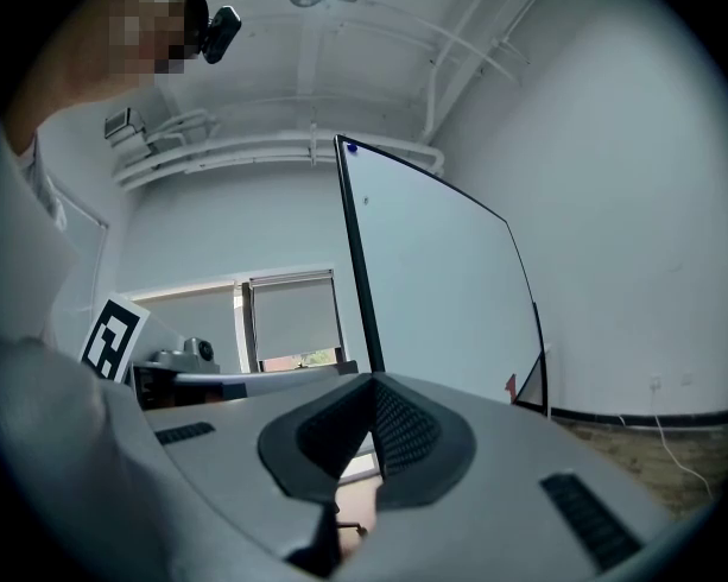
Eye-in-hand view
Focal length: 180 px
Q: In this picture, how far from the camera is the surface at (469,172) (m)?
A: 1.61
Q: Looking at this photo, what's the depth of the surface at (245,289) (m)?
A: 1.40
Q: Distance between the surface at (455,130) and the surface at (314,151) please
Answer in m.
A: 1.73
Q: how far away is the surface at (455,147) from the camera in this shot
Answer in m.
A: 1.67
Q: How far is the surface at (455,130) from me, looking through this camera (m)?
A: 1.58
